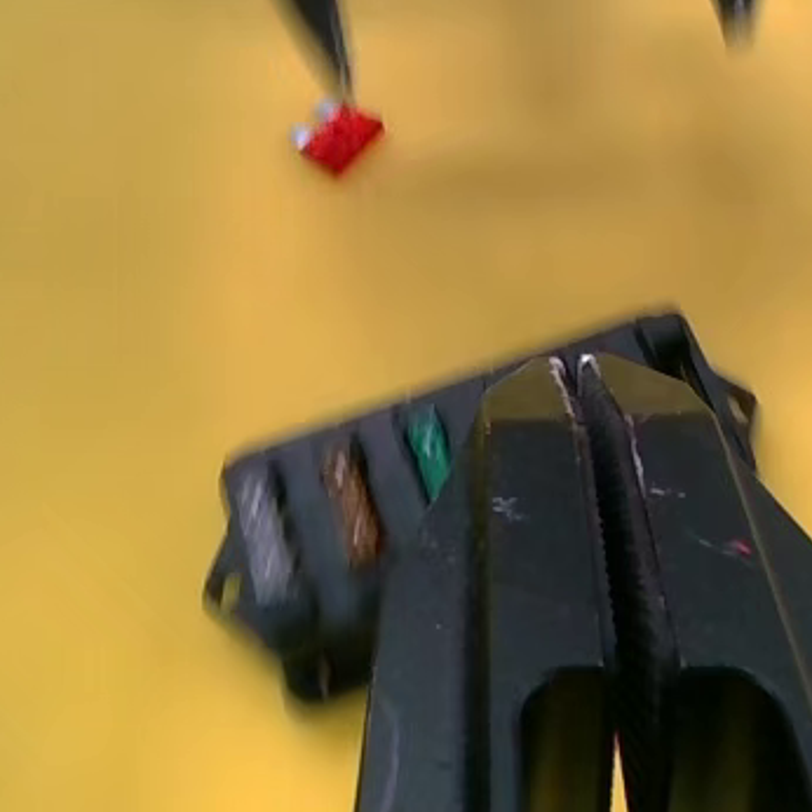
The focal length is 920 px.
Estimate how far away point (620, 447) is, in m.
0.073
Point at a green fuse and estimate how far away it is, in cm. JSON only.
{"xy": [428, 437], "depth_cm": 16.4}
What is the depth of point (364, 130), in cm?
22.2
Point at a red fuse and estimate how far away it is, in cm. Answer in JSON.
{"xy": [343, 132], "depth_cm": 22.1}
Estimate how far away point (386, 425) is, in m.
0.166
